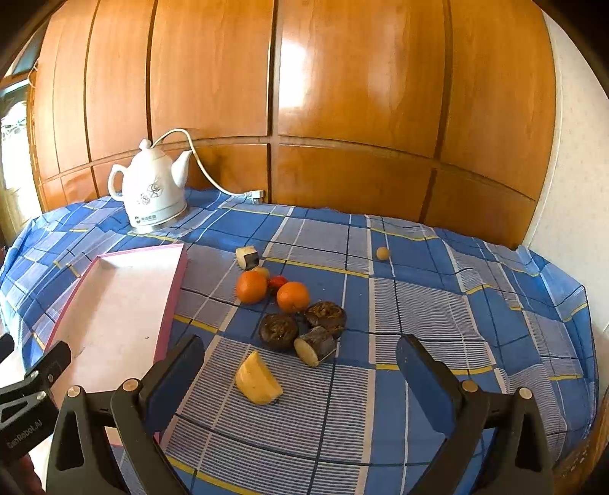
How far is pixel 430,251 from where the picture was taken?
That's 42.0 centimetres.

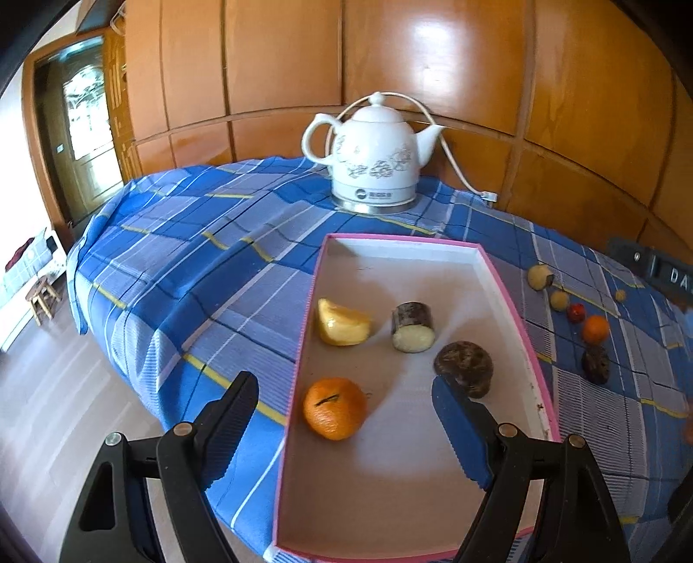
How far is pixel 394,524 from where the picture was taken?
That's 12.2 centimetres.

